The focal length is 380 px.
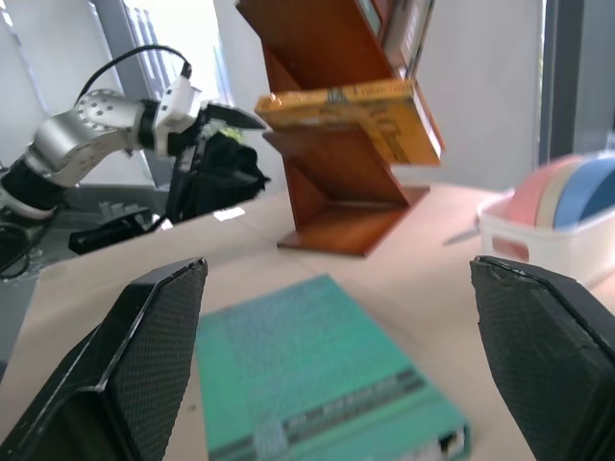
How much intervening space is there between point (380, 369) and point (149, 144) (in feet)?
1.15

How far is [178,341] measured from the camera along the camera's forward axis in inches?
3.19

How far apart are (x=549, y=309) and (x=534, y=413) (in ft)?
0.07

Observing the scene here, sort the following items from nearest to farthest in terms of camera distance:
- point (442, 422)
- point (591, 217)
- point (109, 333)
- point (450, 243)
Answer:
point (109, 333) < point (442, 422) < point (591, 217) < point (450, 243)

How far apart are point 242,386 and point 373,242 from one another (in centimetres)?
30.6

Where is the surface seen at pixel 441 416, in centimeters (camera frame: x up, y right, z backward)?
(-12.0, 8.9, -24.2)

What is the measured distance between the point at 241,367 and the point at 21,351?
300 mm

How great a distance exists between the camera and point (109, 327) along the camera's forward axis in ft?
0.22

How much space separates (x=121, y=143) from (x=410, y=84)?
0.33 meters

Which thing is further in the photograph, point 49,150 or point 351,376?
point 49,150

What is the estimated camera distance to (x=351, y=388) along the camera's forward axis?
279 millimetres

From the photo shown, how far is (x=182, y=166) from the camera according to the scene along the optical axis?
45.0cm

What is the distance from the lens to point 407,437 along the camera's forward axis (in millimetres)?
233

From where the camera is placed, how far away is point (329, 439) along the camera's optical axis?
24.2 cm

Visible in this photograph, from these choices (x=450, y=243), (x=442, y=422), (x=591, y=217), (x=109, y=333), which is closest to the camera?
(x=109, y=333)

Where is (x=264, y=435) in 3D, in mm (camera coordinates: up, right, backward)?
(-139, -26, -255)

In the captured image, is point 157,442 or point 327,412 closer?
point 157,442

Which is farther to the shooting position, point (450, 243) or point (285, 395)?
point (450, 243)

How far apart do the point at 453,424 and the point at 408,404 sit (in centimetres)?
3.0

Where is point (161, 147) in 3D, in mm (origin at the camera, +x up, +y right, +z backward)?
(98, -165, -443)

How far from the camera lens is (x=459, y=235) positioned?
543 millimetres

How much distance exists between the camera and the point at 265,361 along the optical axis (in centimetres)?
32.7

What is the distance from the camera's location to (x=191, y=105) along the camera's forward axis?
0.43m
